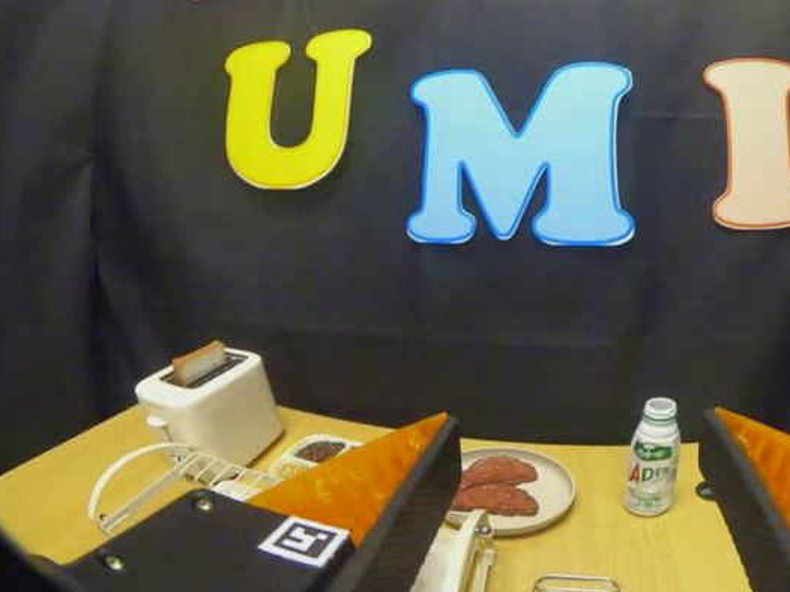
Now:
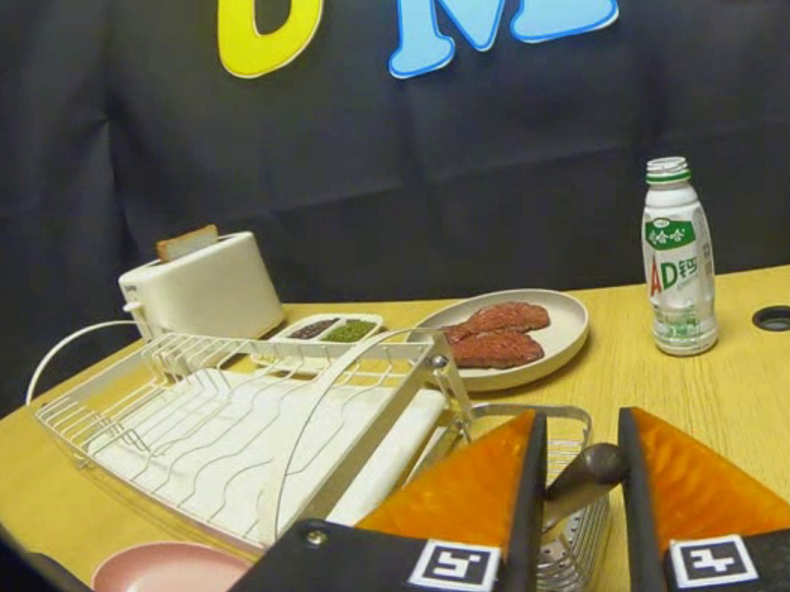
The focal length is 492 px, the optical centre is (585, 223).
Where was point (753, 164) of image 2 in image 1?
[712, 363]
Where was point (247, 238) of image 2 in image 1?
[256, 362]
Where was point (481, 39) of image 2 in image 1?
[502, 228]
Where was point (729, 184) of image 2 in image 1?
[689, 382]
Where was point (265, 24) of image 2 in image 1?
[280, 134]
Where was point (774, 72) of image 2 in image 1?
[748, 291]
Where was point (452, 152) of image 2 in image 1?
[458, 318]
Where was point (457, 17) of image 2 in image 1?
[482, 197]
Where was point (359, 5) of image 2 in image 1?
[383, 145]
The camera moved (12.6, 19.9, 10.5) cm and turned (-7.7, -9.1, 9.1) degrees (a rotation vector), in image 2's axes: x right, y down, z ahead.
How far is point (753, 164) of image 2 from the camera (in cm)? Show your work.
Match in image 1: (712, 363)
Lens distortion: too large to triangulate
Depth by eye: about 60.8 cm
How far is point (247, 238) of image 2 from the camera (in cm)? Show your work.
Match in image 1: (256, 362)
Lens distortion: too large to triangulate
Depth by eye: about 58.0 cm
